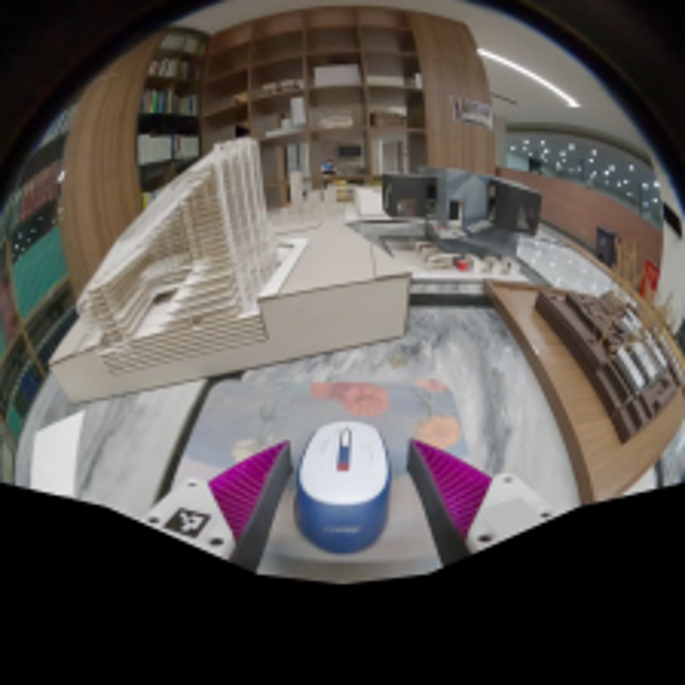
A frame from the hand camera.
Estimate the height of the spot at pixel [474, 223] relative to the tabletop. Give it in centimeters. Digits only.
10.4
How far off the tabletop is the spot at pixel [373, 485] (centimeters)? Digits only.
4.0
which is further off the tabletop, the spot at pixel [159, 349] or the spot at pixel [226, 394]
spot at pixel [159, 349]
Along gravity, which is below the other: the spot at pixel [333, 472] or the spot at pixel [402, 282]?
spot at pixel [333, 472]
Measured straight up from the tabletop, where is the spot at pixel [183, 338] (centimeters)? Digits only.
5.9
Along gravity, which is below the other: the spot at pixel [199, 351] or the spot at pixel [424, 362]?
spot at pixel [424, 362]
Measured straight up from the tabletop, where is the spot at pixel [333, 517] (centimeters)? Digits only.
3.8
